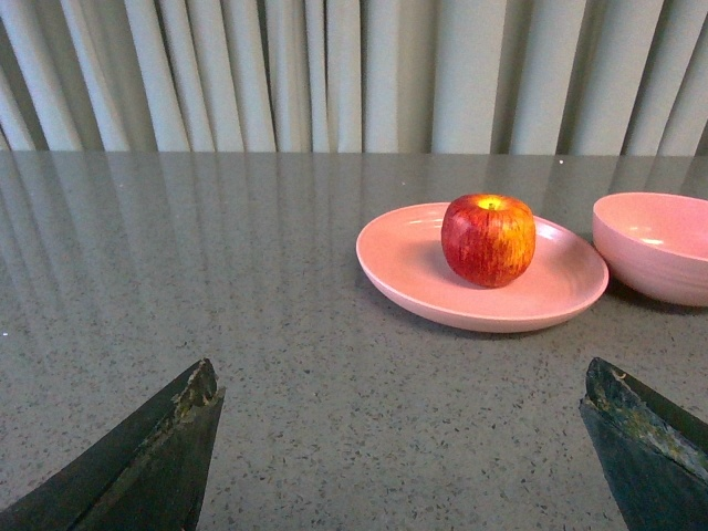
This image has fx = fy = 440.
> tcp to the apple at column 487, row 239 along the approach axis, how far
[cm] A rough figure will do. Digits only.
20
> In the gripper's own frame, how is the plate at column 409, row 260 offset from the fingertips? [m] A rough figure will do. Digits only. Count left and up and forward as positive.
[-0.04, -0.11, 0.26]
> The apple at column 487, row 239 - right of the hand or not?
Yes.
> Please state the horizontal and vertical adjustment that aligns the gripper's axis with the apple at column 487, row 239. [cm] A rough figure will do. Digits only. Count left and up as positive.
[-9, -7]
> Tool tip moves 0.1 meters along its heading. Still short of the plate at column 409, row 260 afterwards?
Yes.
